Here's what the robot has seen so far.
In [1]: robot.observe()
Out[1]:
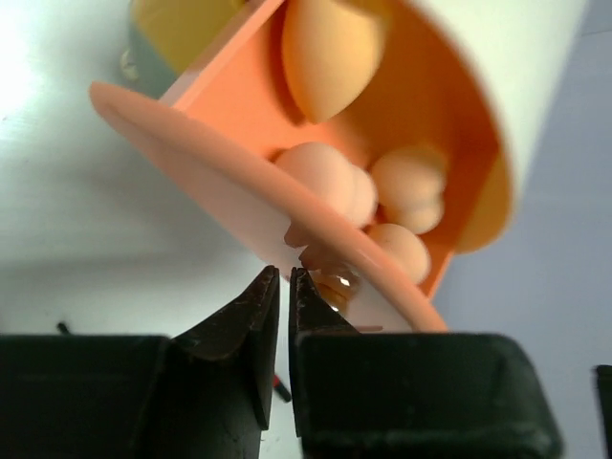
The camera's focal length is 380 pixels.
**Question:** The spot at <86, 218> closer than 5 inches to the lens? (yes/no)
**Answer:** No.

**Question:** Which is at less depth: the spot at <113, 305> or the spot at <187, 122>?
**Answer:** spot at <187, 122>

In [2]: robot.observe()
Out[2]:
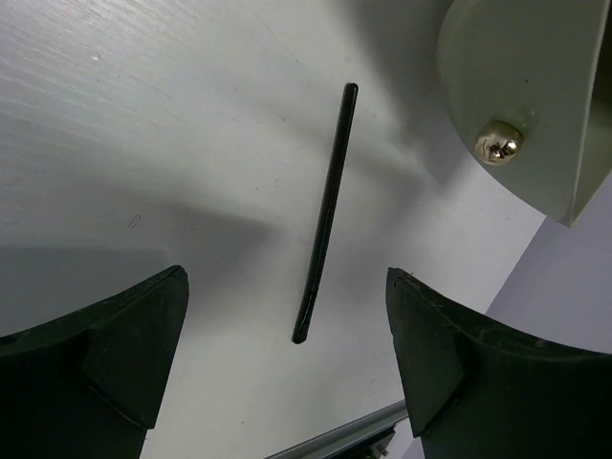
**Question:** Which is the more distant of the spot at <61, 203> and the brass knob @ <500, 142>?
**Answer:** brass knob @ <500, 142>

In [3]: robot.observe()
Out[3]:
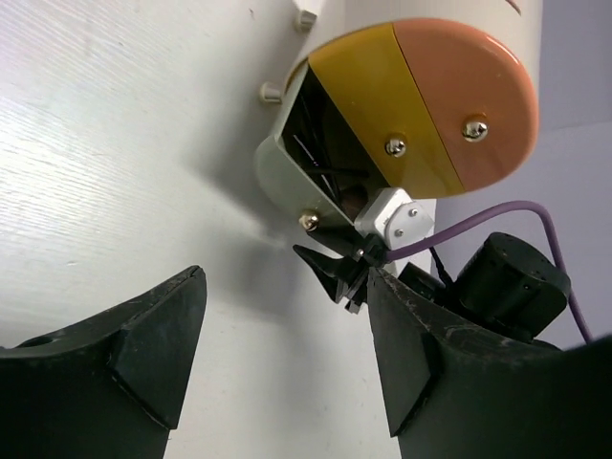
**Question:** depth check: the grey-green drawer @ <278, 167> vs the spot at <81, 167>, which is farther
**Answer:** grey-green drawer @ <278, 167>

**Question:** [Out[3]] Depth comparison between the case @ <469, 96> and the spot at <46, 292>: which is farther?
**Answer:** case @ <469, 96>

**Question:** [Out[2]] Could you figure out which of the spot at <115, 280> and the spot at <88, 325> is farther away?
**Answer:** spot at <115, 280>

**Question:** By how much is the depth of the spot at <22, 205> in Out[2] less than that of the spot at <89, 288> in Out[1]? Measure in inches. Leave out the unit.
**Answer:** 6.5

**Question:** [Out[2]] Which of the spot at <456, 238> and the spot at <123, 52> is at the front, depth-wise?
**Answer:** spot at <123, 52>

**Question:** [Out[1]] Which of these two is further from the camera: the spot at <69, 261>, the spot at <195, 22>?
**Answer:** spot at <69, 261>

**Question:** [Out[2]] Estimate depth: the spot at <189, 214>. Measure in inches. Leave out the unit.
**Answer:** 6.4

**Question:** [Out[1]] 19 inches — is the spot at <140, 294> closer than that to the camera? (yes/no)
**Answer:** Yes.

